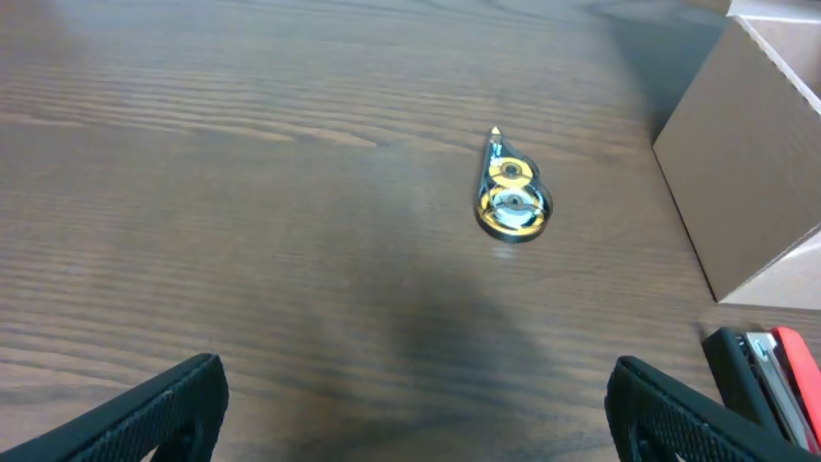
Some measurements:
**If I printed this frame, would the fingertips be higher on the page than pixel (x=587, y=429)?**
Yes.

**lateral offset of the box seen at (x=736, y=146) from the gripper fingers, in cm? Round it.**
Maybe 18 centimeters right.

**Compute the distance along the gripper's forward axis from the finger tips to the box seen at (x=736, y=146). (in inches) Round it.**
The box seen at (x=736, y=146) is 6 inches ahead.

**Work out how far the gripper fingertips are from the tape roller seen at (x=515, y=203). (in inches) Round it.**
approx 7 inches

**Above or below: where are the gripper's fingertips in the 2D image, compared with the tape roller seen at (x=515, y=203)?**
The gripper's fingertips appear below the tape roller seen at (x=515, y=203) in the 2D image.

